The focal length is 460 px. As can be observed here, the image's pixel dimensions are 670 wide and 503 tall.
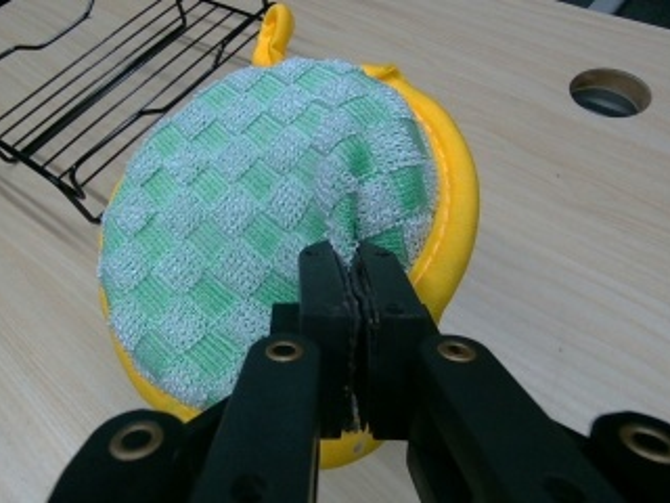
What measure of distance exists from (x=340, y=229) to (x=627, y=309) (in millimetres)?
199

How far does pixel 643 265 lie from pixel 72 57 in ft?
1.531

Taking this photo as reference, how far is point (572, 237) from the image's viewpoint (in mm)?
265

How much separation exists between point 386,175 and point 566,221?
0.640 ft

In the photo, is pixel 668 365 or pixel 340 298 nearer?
pixel 340 298

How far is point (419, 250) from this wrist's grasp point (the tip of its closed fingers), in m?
0.025

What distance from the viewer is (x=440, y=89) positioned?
336mm

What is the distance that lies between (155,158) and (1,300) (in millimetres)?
206

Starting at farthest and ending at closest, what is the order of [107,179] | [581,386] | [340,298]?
[107,179] > [581,386] > [340,298]

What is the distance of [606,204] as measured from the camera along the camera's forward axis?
27.5 cm

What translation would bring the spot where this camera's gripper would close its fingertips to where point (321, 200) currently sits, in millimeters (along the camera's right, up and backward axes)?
(-4, 19, 0)

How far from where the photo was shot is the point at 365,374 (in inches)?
3.07

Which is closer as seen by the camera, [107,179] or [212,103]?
[212,103]

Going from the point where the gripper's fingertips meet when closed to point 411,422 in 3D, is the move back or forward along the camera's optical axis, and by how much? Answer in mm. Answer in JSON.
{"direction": "back", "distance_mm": 36}

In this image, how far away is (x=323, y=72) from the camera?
0.141m

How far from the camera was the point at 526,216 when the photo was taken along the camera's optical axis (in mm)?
274

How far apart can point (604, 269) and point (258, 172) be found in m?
0.212

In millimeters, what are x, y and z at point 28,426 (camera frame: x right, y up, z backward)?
(-162, -92, -227)

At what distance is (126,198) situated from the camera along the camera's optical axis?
5.48 inches

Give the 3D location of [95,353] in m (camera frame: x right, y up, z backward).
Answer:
(-0.135, -0.057, -0.247)

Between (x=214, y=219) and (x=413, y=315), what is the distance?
0.220 ft

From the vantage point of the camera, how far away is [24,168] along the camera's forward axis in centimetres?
32.8

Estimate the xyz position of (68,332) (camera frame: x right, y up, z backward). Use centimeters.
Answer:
(-15.6, -4.7, -25.4)

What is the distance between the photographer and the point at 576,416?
8.49 inches

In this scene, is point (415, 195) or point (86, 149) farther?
point (86, 149)

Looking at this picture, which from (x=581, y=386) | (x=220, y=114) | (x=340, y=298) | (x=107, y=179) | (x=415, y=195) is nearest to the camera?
(x=340, y=298)

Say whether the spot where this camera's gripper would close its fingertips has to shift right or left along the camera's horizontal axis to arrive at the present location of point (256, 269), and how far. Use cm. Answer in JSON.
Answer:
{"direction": "left", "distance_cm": 2.0}
